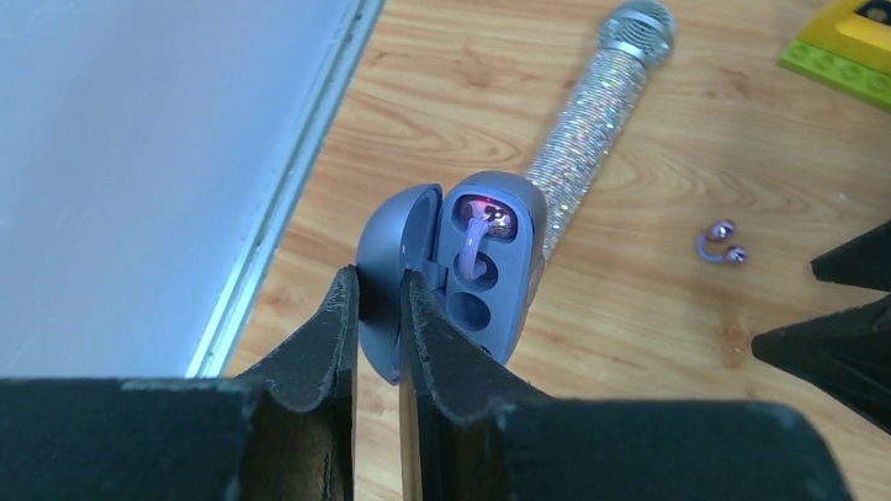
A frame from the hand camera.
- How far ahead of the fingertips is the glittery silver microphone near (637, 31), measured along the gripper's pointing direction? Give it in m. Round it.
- Approximately 0.24 m.
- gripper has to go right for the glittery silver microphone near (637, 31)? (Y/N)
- Y
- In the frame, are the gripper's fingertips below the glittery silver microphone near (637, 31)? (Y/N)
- Y.
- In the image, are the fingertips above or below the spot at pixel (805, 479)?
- Above.
